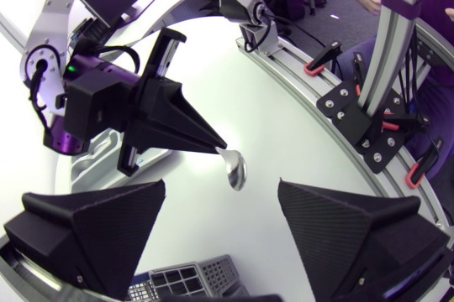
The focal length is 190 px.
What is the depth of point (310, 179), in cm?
28.2
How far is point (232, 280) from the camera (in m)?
0.217
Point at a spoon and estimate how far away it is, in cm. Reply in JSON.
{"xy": [235, 170], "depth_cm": 14.7}
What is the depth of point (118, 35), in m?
1.002
